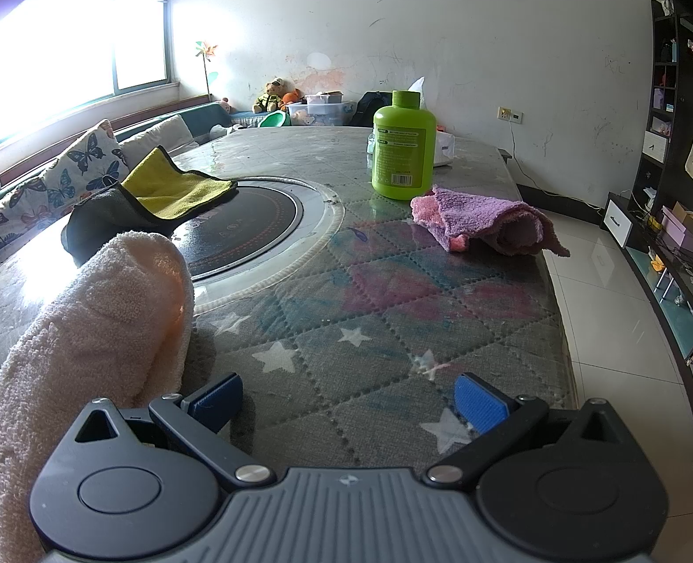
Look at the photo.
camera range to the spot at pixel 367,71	6.8 ft
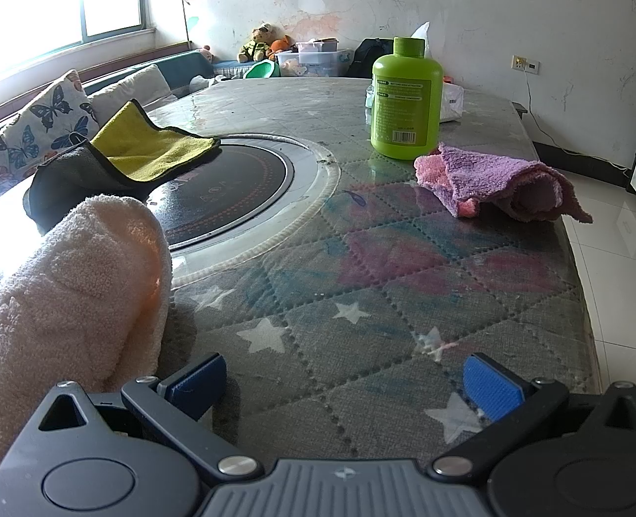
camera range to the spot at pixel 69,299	0.4 ft
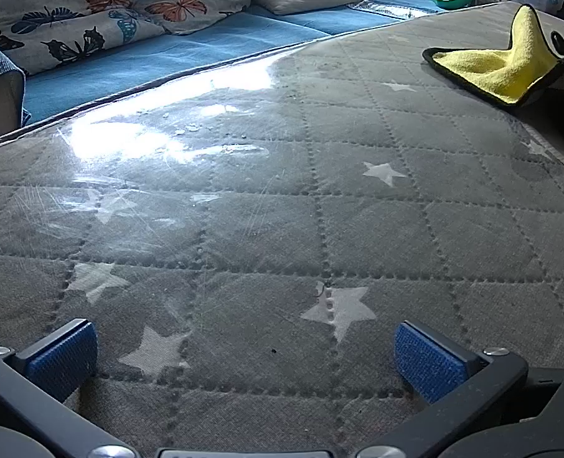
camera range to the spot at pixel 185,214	0.7 ft
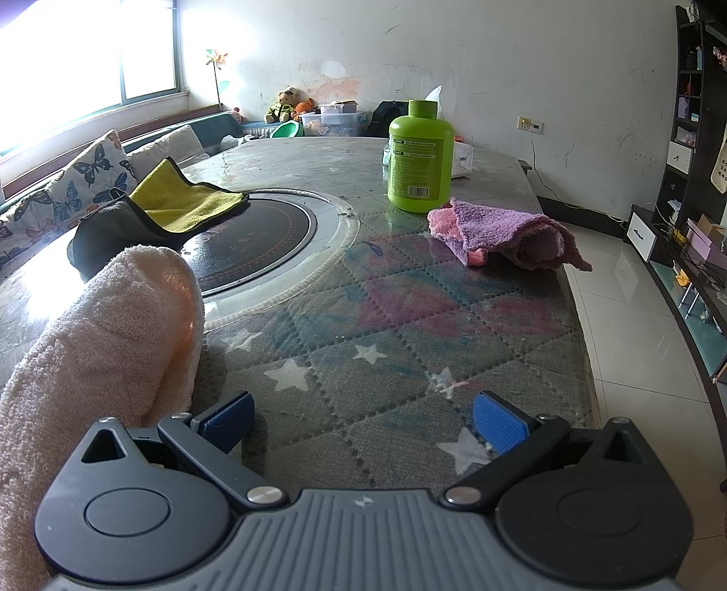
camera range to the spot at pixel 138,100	6.8 ft
